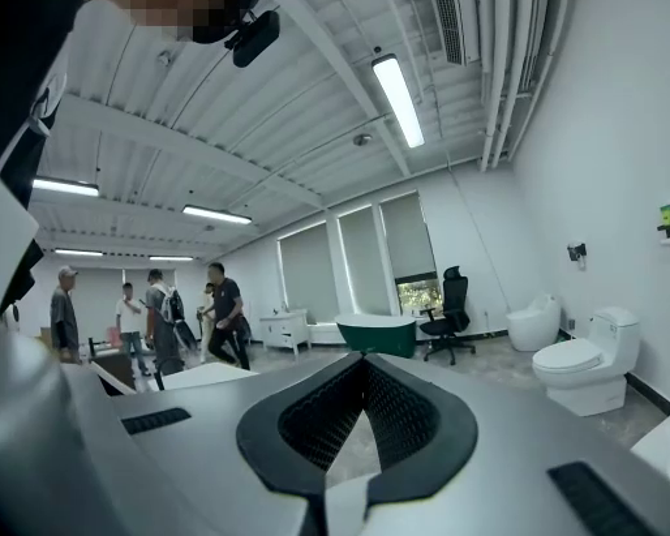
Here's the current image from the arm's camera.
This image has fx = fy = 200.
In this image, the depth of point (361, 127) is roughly 165.4 cm.
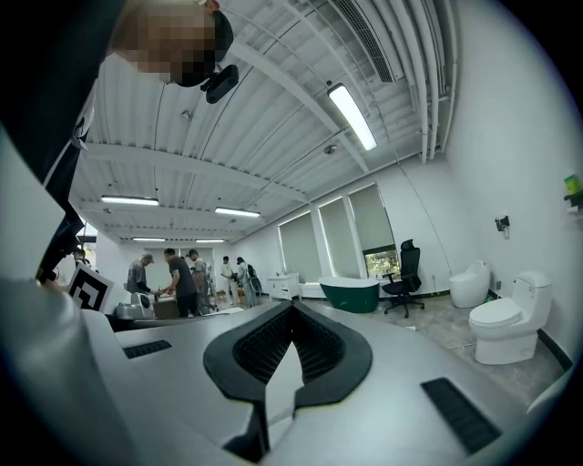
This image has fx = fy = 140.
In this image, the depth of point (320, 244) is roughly 361.1 cm.
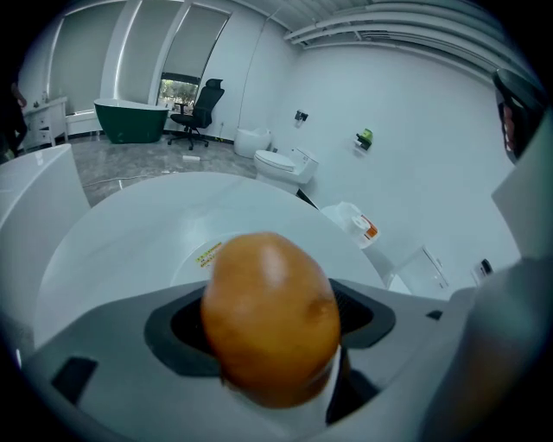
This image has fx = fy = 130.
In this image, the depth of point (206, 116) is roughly 148.6 cm.
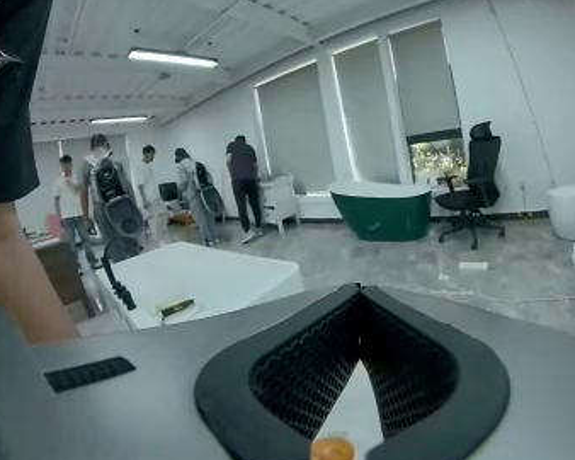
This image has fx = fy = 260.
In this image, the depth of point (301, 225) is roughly 406.6 cm.
